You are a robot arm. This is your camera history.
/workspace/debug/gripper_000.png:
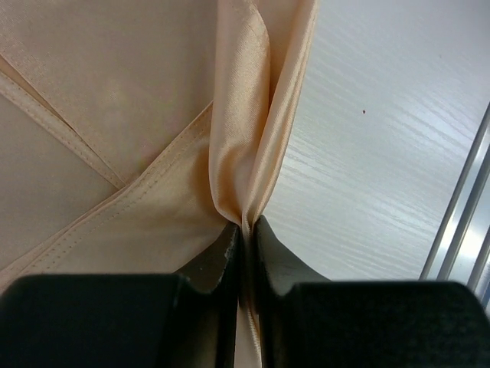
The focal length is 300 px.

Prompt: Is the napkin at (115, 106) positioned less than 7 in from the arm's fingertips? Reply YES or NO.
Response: YES

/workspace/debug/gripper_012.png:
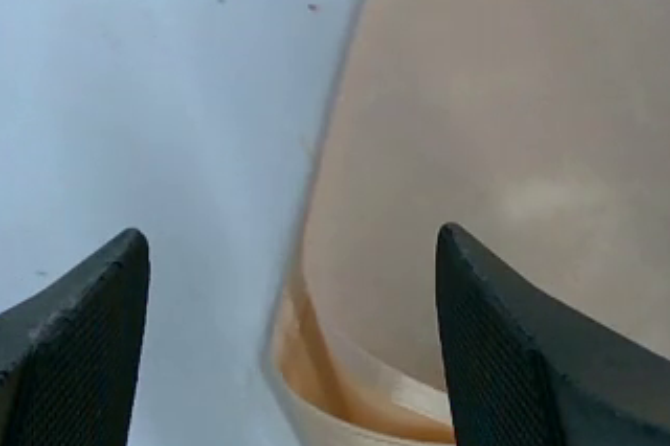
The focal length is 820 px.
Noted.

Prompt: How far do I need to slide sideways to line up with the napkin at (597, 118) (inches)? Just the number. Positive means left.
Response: -3.9

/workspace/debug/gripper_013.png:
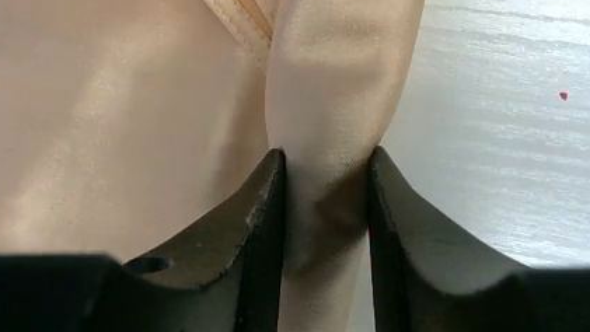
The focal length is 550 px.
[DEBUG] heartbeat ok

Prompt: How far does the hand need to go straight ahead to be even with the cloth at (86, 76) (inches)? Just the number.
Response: 1.2

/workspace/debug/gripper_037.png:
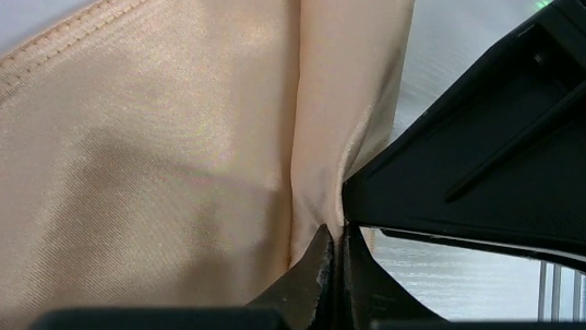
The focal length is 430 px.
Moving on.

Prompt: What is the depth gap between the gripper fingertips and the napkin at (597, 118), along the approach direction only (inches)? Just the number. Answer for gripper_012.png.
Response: 3.6

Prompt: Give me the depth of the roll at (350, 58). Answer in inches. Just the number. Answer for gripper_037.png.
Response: 5.9

